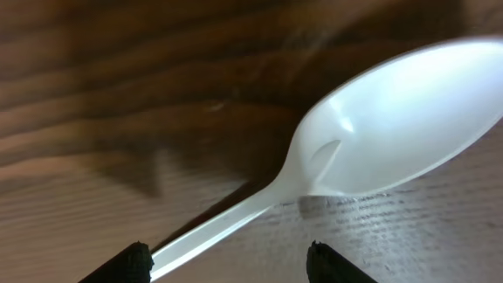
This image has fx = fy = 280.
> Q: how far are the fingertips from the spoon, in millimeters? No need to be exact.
About 72 millimetres
